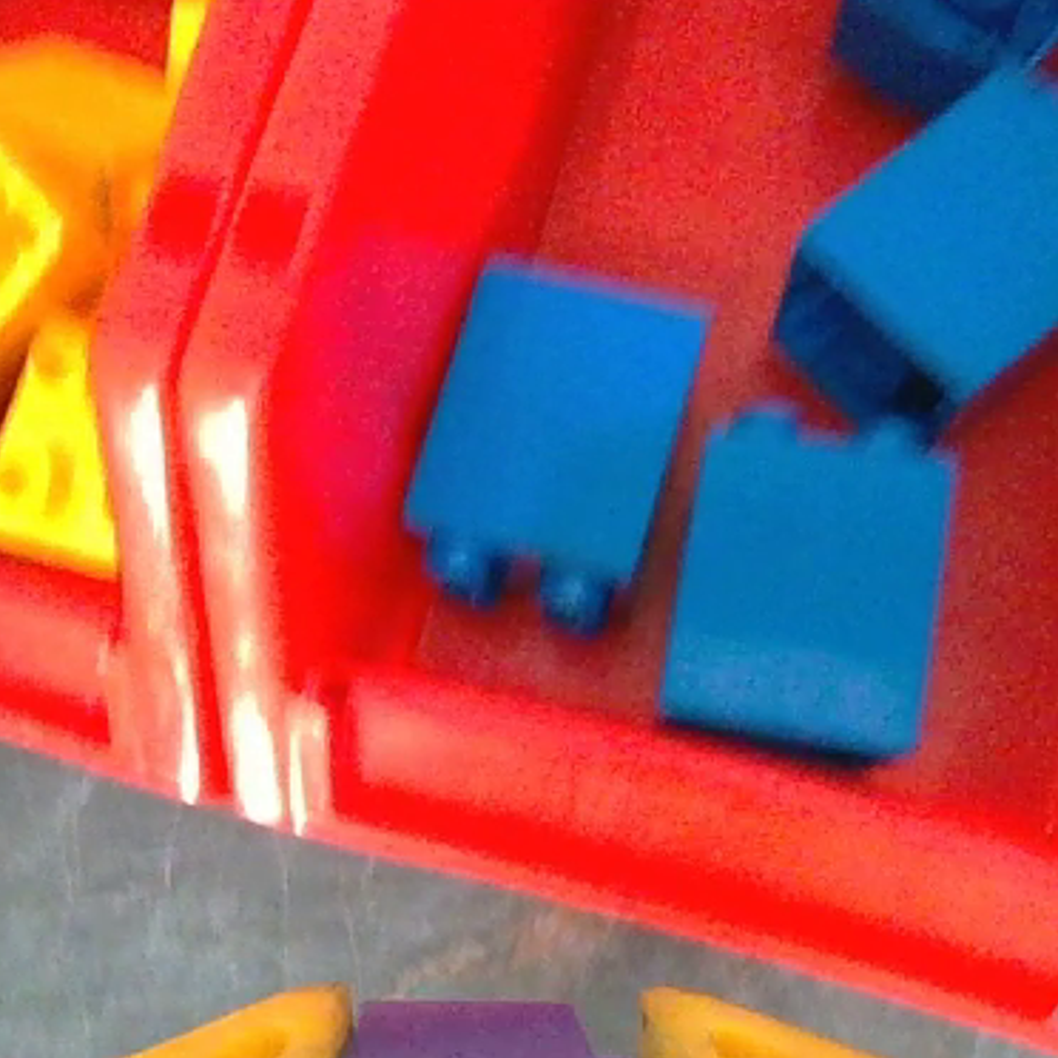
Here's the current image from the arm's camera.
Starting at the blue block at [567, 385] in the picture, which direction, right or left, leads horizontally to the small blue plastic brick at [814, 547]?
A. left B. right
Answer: B
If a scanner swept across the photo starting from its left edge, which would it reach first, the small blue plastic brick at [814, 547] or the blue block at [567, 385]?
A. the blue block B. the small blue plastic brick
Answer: A
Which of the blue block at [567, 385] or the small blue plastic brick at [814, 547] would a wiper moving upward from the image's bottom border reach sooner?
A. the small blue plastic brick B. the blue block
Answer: A
